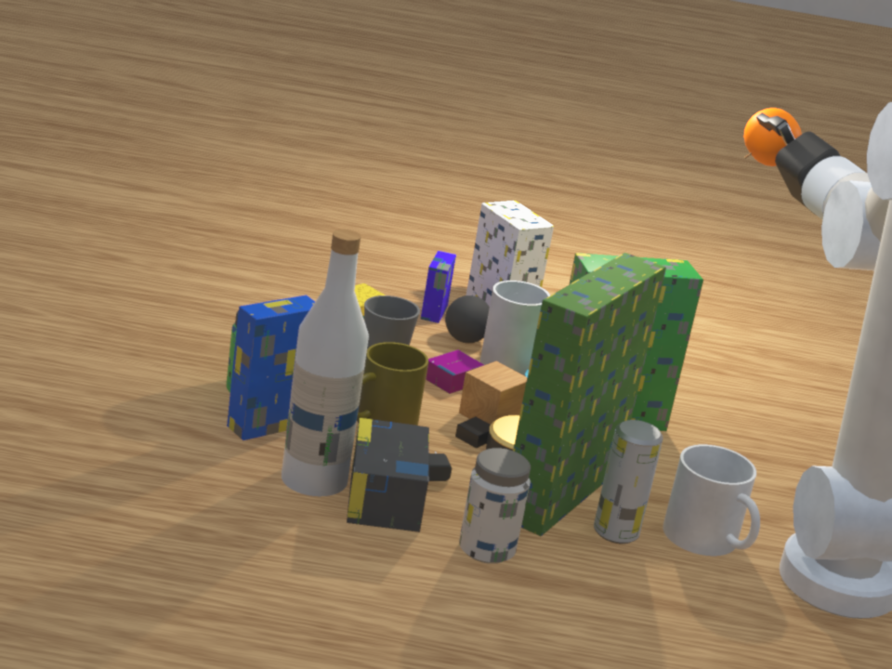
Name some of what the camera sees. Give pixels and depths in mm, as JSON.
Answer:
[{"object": "box", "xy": [389, 475], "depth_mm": 1615}, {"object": "cube", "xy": [491, 392], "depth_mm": 1859}]

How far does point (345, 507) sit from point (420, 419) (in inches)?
9.49

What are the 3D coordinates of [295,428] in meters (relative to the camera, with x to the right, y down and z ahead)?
(-0.165, 0.104, 1.654)

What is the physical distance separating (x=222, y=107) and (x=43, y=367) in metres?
1.140

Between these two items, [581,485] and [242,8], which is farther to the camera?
[242,8]

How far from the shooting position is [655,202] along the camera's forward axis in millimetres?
2767

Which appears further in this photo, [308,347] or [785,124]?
[785,124]

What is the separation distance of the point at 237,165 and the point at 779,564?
129.2cm

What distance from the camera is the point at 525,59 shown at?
140.04 inches

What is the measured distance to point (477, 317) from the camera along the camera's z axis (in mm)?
2058

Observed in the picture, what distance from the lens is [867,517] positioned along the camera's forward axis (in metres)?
1.585

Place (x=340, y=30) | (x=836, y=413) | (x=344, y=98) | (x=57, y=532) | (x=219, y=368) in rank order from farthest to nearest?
(x=340, y=30) → (x=344, y=98) → (x=836, y=413) → (x=219, y=368) → (x=57, y=532)

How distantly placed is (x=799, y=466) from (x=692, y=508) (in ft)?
0.984

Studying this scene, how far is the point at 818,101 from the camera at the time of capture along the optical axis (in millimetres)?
3620

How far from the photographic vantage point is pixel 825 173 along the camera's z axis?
1776 millimetres

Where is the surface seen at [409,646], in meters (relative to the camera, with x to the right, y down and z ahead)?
(-0.036, 0.302, 1.459)

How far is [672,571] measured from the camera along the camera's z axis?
5.411ft

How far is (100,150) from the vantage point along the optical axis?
257.2cm
